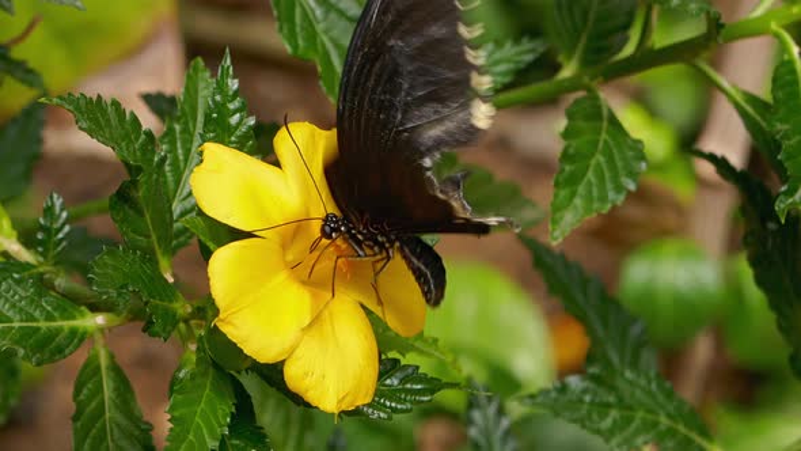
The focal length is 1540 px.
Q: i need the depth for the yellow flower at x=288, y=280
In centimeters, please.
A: 27.9 centimetres
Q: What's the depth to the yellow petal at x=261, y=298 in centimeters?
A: 27.1 centimetres
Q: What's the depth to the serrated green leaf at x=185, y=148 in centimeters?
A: 31.0 centimetres
